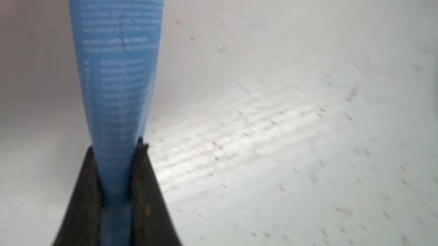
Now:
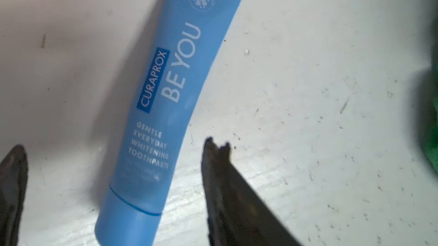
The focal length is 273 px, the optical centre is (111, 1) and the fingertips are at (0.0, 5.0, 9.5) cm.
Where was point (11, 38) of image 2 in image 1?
out of view
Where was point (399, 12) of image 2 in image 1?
out of view
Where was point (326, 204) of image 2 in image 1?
[334, 207]
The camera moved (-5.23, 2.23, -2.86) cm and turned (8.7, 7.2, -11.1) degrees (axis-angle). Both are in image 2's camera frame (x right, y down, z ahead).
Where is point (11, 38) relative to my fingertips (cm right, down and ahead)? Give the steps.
In image 1: out of view, so can't triangulate
Depth by eye ≈ 16.1 cm
Right of the camera ≈ -5.9 cm
Down from the camera ≈ 2.0 cm
From the fingertips = (right, down, depth) - fingertips = (-5.9, 2.0, 16.1) - (0.0, 5.0, 9.5) = (-5.9, -3.0, 6.6) cm
Between the fingers? no
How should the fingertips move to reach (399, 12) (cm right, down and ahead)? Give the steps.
In image 1: out of view, so can't triangulate
Depth by eye ≈ 17.6 cm
Right of the camera = (x - centre x) * depth / focal length = (399 - 111) * 17.6 / 273 = 18.6 cm
Down from the camera = (y - centre y) * depth / focal length = (12 - 1) * 17.6 / 273 = 0.7 cm
From the fingertips = (right, down, depth) - fingertips = (18.6, 0.7, 17.6) - (0.0, 5.0, 9.5) = (18.6, -4.3, 8.1) cm
Between the fingers? no
